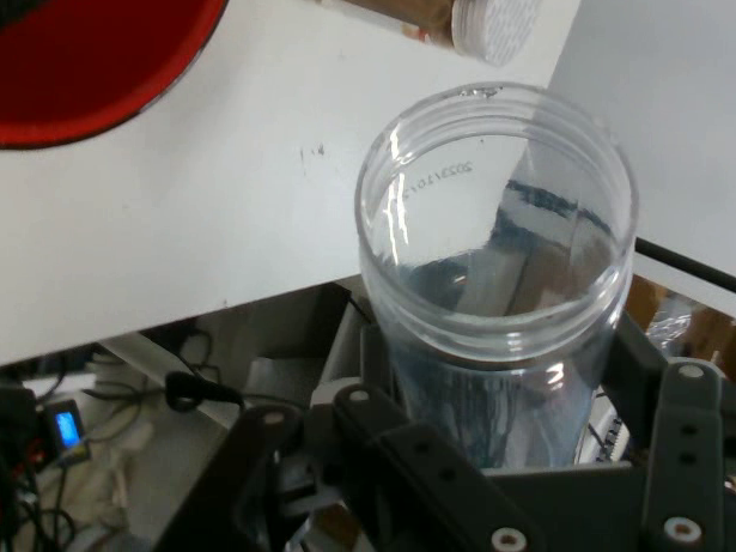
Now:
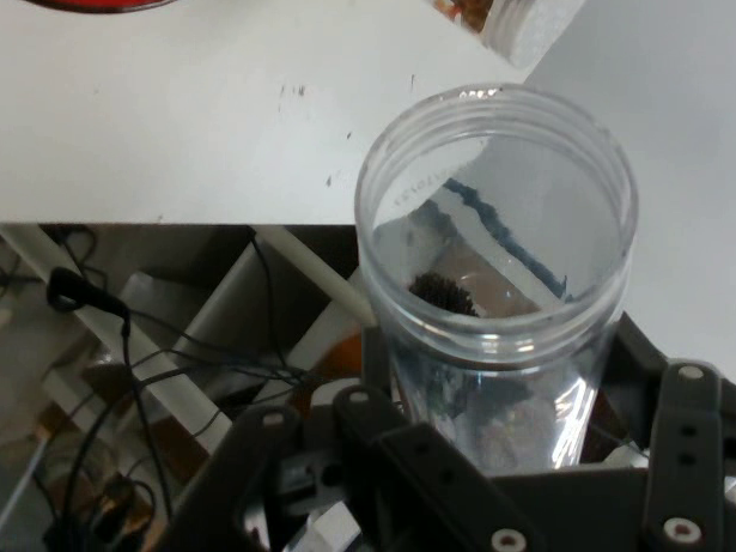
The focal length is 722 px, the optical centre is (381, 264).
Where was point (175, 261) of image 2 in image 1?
[287, 339]
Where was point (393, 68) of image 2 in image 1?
[406, 101]
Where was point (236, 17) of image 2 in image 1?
[233, 103]
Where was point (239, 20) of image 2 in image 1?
[237, 105]
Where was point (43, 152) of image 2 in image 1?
[95, 273]
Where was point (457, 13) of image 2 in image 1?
[425, 35]
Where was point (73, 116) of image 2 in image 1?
[112, 234]
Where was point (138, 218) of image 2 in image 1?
[203, 308]
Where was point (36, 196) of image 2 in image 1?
[102, 314]
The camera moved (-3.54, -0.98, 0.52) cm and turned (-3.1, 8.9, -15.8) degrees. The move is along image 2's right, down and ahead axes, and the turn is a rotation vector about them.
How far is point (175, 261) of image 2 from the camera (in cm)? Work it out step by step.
Same point in image 1: (287, 339)
Lens distortion: small
With the camera's turn undone = (287, 339) rotated by (3.1, -8.9, 15.8) degrees = (159, 257)
Shift in x = 159 - 175 = -16 px
Pixels from centre = 159 - 381 = -222 px
Depth = (focal length * move right - pixels from centre * move ahead) / shift = (722 * (-3.54) - (-222) * 0.52) / (-16) = (-2555.88 - (-115.44)) / (-16) = -2440.44 / (-16) = 152.5 cm
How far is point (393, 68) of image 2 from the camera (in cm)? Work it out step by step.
Same point in image 1: (406, 101)
Lens distortion: small
With the camera's turn undone = (406, 101) rotated by (3.1, -8.9, 15.8) degrees = (344, 57)
Shift in x = 344 - 393 = -49 px
Pixels from centre = 344 - 381 = -37 px
Depth = (focal length * move right - pixels from centre * move ahead) / shift = (722 * (-3.54) - (-37) * 0.52) / (-49) = (-2555.88 - (-19.24)) / (-49) = -2536.64 / (-49) = 51.8 cm
